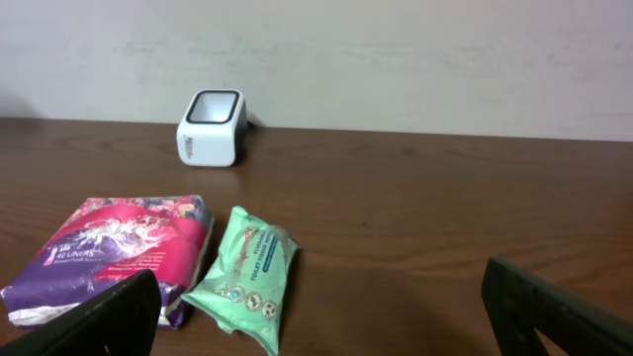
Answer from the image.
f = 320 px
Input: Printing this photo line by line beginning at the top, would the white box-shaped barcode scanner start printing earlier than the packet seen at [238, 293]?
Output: Yes.
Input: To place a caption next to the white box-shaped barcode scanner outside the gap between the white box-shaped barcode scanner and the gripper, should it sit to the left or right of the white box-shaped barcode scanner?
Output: Left.
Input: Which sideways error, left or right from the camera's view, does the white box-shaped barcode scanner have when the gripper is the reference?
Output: Left.
